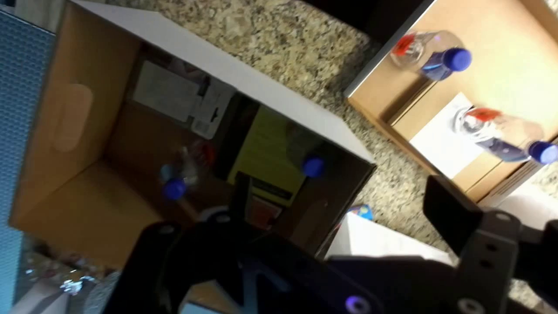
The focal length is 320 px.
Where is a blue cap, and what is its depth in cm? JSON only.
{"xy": [458, 58], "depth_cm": 42.9}
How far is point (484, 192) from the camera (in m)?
0.694
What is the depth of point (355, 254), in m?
0.559
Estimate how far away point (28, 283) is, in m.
0.620
